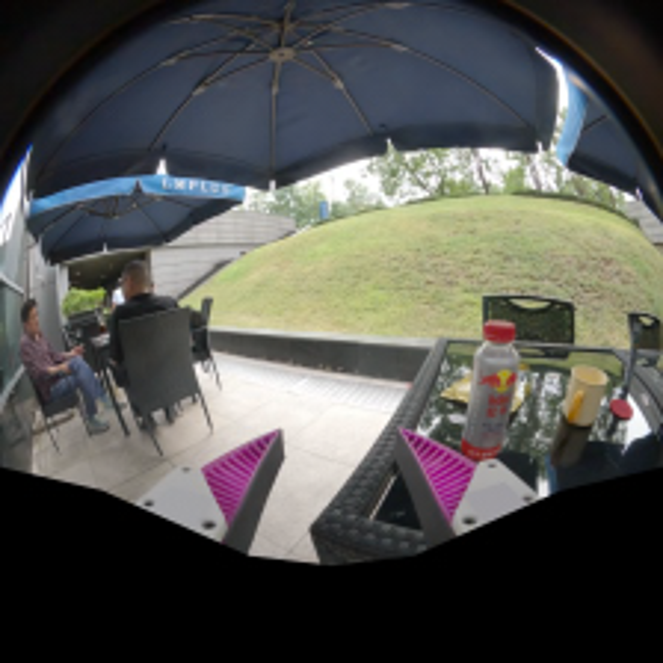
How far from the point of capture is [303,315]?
12.923 ft

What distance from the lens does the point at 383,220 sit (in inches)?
199.01

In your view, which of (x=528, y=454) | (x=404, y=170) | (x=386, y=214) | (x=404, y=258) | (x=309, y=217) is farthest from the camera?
(x=309, y=217)

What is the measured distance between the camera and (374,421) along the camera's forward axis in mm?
1600

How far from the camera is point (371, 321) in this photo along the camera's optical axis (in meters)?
3.319

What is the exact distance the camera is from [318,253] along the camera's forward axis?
16.724 feet

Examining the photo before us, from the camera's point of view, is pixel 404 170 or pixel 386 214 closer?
pixel 404 170

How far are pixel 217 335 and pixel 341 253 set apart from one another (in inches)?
106.63

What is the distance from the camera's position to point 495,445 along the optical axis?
25.4 cm

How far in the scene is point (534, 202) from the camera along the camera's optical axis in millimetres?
3598

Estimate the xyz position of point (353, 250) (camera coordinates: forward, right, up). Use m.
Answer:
(4.663, 0.405, 1.506)

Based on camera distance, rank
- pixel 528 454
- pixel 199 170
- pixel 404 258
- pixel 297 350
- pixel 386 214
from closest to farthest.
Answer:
pixel 528 454, pixel 199 170, pixel 297 350, pixel 404 258, pixel 386 214

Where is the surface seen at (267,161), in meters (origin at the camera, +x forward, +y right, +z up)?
(1.978, -0.596, 1.578)

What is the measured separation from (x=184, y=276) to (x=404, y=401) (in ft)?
24.417

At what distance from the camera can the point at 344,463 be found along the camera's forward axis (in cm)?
122.5

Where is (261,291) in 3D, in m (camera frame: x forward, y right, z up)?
(4.965, -1.384, 0.780)

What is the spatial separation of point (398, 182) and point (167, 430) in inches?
223.18

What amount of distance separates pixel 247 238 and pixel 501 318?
7.377 m

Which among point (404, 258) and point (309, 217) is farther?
point (309, 217)

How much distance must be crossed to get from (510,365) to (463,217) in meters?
5.006

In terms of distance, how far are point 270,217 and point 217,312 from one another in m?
3.472

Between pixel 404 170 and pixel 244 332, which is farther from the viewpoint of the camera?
pixel 404 170

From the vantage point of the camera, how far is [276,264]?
550.2 cm
